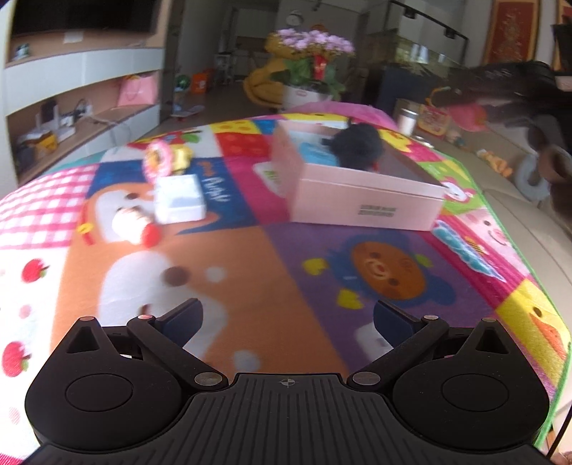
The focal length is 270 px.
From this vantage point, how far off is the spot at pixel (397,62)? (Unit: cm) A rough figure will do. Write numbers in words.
two hundred centimetres
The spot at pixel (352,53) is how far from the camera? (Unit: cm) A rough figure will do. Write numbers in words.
one hundred fourteen centimetres
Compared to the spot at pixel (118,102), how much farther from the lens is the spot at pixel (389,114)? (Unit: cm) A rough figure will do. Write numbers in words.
forty centimetres
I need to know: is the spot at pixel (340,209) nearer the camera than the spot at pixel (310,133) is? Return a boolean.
true
